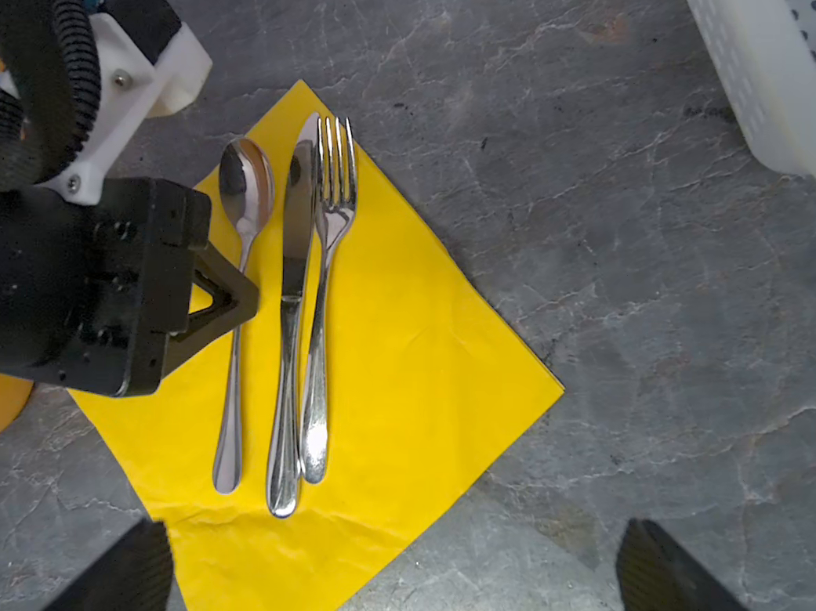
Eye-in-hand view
Question: Sharing only one half of the picture, left or right, which half would mostly leave out the spoon at (245, 182)?
Answer: right

Question: Would the left arm have the shorter reach to the spoon at (245, 182), if arms stood at the photo's left and right edges?
Answer: yes

